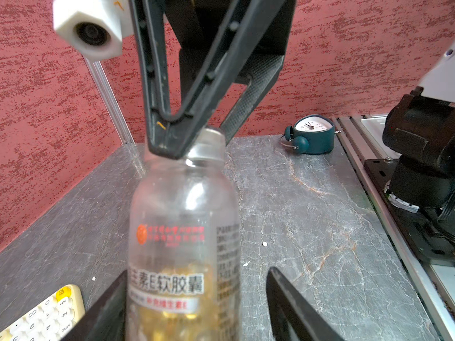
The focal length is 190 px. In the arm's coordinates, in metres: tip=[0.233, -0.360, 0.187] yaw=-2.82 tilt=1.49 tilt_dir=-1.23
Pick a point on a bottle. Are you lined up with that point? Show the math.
Bottle: at (197, 306)
Spot straight below the gripper: below the picture
Offset right in the picture ≈ 0.004 m
Offset up in the picture ≈ -0.020 m (as if seen from straight overhead; perspective puts the point's pixel above the landing spot)
Picture right, in the arm's axes = (cos(yaw), sin(yaw)) = (cos(-2.82), sin(-2.82)) = (-0.949, -0.316)
Picture up, in the arm's axes = (-sin(yaw), cos(yaw)) = (0.316, -0.949)
Move = offset right × picture right + offset up × picture up = 0.004 × (-0.949, -0.316) + (-0.020) × (0.316, -0.949) = (-0.010, 0.018) m
Goal = tip + move = (0.233, -0.360) + (-0.010, 0.018) = (0.223, -0.342) m
Length of the move = √((-0.010)² + 0.018²) = 0.021 m
Lined up (within 0.02 m)? 0.021 ≥ 0.02, so no
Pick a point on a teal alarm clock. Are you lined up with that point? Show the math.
Teal alarm clock: at (310, 135)
Spot straight below the gripper: below the picture
Offset right in the picture ≈ 0.224 m
Offset up in the picture ≈ 0.336 m
Picture right, in the arm's axes = (cos(yaw), sin(yaw)) = (cos(-2.82), sin(-2.82)) = (-0.949, -0.316)
Picture up, in the arm's axes = (-sin(yaw), cos(yaw)) = (0.316, -0.949)
Move = offset right × picture right + offset up × picture up = 0.224 × (-0.949, -0.316) + 0.336 × (0.316, -0.949) = (-0.106, -0.390) m
Goal = tip + move = (0.233, -0.360) + (-0.106, -0.390) = (0.127, -0.750) m
Length of the move = √((-0.106)² + (-0.390)²) = 0.404 m
Lined up (within 0.02 m)? 0.404 ≥ 0.02, so no
